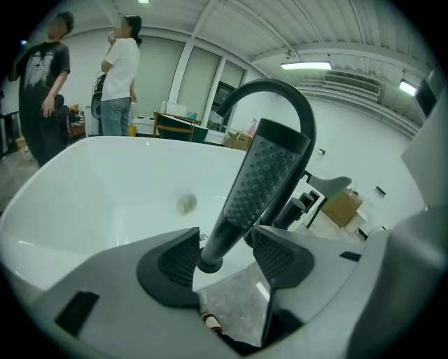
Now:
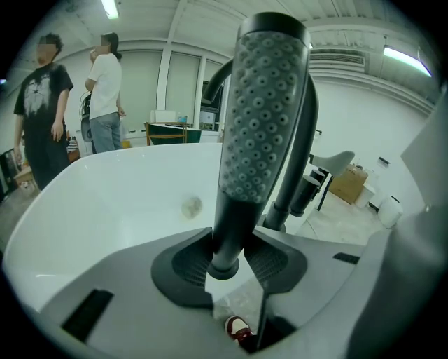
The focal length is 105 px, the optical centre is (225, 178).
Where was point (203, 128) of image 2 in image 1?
[210, 127]
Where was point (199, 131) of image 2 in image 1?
[206, 130]
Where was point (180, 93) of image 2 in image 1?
[194, 89]
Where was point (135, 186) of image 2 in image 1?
[136, 175]
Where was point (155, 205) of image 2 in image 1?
[152, 195]
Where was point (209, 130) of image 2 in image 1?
[216, 130]
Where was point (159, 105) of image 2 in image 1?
[172, 97]
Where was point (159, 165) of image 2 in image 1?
[162, 158]
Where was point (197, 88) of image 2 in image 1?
[211, 87]
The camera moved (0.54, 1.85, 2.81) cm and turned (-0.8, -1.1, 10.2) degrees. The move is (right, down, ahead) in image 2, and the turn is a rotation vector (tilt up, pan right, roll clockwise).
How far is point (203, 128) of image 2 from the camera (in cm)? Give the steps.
In image 1: (210, 127)
Lens distortion: small
Without the rotation = (210, 127) rotated by (0.8, 1.1, -10.2) degrees = (203, 129)
Parallax in y = 129 - 128 = 1 px, too small to triangulate
Estimated depth ≈ 299.3 cm
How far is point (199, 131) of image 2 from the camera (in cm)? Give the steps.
In image 1: (206, 130)
Lens distortion: small
Without the rotation = (206, 130) rotated by (0.8, 1.1, -10.2) degrees = (200, 132)
Parallax in x = 200 - 199 = 1 px, too small to triangulate
Estimated depth ≈ 215.6 cm
